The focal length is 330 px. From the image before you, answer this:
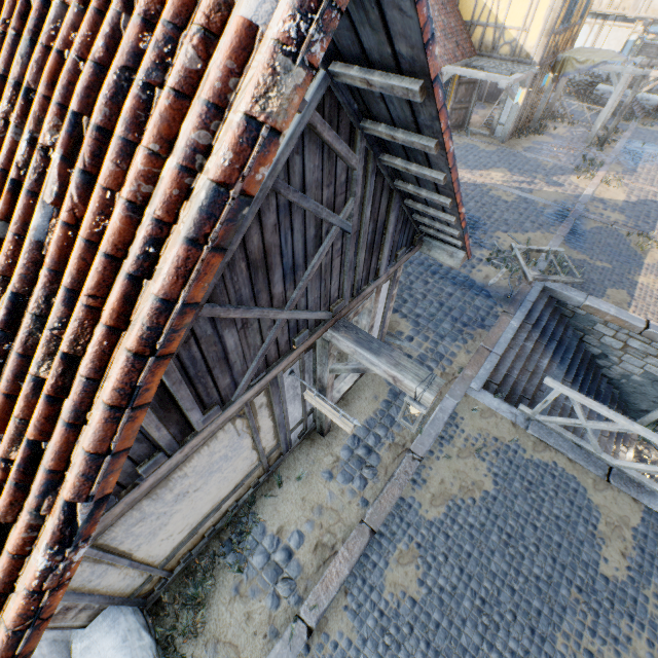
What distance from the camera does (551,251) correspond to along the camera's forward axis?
9.80 metres

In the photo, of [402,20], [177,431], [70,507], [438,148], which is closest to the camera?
[70,507]

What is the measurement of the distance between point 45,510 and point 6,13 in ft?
8.54

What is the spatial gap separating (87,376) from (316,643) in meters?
4.86

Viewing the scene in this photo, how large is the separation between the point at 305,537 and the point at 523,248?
31.5 ft

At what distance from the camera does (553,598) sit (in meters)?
4.54

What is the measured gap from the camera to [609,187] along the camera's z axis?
514 inches

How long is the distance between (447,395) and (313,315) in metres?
4.38

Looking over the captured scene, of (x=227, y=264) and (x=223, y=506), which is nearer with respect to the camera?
(x=227, y=264)

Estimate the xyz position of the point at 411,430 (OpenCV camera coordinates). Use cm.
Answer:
(101, 123, 400)

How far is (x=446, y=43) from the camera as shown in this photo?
13.5m

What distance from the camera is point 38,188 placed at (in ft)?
5.13

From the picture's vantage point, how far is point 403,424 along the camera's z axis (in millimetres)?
4051

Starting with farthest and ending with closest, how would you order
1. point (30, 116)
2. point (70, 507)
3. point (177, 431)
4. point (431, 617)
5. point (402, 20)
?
point (431, 617) > point (177, 431) > point (30, 116) > point (402, 20) > point (70, 507)

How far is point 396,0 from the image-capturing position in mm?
1285

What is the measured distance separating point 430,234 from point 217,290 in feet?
11.1

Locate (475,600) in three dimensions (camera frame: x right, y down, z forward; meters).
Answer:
(2.00, 3.72, 4.50)

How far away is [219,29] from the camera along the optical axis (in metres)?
1.13

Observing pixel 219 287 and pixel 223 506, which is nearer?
pixel 219 287

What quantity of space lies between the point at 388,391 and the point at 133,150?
6.01 m

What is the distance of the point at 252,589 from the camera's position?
4504 mm

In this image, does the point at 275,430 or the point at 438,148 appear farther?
the point at 275,430

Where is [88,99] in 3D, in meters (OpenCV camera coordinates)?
(-1.04, -1.00, 1.43)
